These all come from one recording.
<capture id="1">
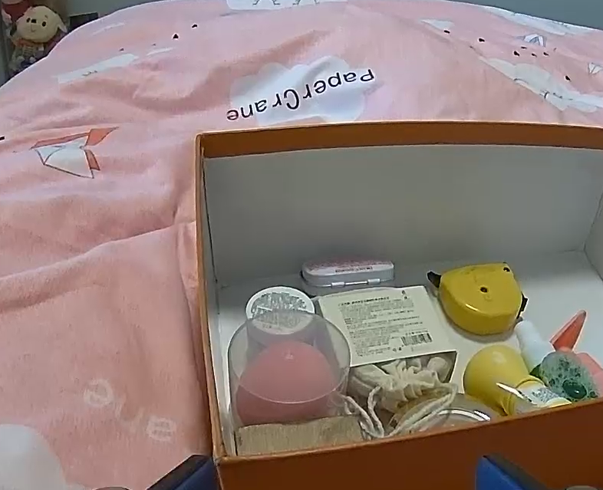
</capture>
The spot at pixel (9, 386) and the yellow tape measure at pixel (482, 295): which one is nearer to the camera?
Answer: The spot at pixel (9, 386).
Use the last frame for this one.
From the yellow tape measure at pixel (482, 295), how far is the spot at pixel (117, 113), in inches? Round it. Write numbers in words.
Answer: Seventeen inches.
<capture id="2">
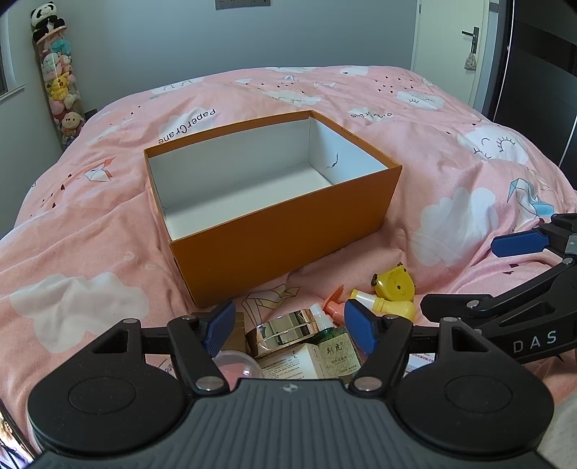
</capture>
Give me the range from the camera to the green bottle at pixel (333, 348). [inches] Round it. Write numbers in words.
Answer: Ten inches.
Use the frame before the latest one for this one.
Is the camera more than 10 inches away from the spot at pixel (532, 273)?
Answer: Yes.
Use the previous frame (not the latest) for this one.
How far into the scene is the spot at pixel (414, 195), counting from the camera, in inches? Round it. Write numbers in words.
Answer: Fourteen inches.
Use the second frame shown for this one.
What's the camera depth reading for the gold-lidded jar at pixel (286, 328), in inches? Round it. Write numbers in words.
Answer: Ten inches.
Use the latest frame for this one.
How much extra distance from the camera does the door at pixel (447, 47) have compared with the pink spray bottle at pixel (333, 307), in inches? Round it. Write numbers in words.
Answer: Fifty inches.
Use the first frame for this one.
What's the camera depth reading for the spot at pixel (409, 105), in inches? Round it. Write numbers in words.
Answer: Twenty-three inches.
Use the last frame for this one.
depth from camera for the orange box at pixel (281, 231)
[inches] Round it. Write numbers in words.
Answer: Eleven inches.
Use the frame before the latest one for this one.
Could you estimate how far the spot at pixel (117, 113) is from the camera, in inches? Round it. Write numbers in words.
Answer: Twenty-four inches.
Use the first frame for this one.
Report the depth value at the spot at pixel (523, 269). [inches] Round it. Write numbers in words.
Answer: Sixteen inches.
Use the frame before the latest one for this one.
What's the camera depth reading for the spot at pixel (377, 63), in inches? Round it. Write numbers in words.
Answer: Twenty-five inches.
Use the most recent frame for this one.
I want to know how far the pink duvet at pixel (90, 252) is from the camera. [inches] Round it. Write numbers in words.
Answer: Ten inches.
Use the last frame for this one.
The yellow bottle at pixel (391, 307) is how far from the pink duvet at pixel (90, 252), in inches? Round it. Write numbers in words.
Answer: Fourteen inches.
